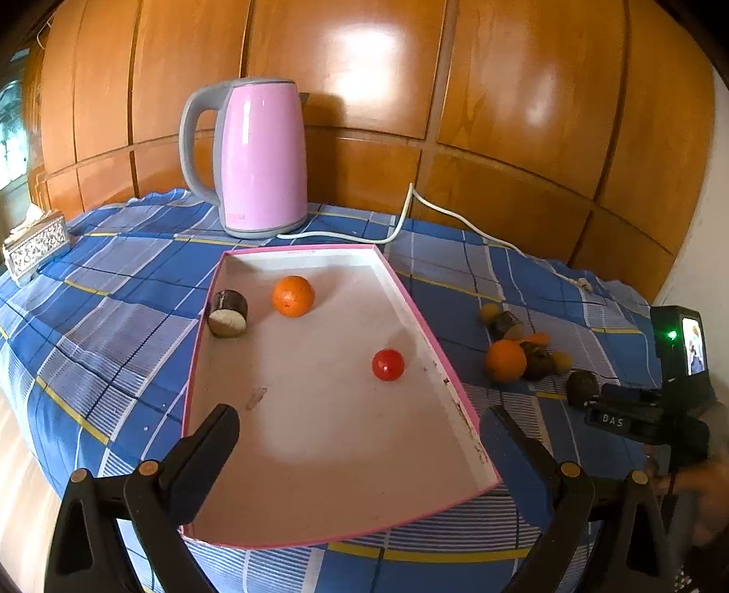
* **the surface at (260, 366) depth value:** 8.5 inches
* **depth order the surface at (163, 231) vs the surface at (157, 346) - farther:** The surface at (163, 231)
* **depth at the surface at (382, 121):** 18.0 inches
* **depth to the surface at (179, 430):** 6.1 inches
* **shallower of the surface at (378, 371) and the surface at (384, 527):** The surface at (384, 527)
